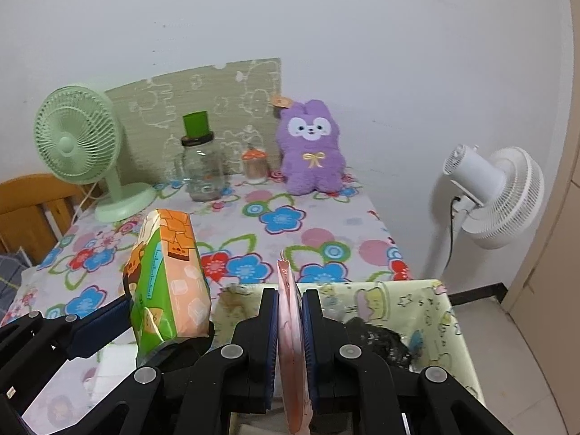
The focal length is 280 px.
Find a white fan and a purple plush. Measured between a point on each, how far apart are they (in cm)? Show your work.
White fan: pixel (502, 186), depth ≈ 52.0 cm
Purple plush: pixel (307, 133), depth ≈ 54.6 cm
Gap in the image plane ≈ 48.7 cm
Depth gap = 54.6 − 52.0 = 2.6 cm
Distance = √(gap in the image plane² + depth gap²) = √(48.7² + 2.6²) = 48.8 cm
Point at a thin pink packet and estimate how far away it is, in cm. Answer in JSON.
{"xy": [292, 357], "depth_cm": 10.3}
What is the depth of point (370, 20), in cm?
48.7
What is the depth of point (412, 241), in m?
0.849
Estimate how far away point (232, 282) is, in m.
0.370
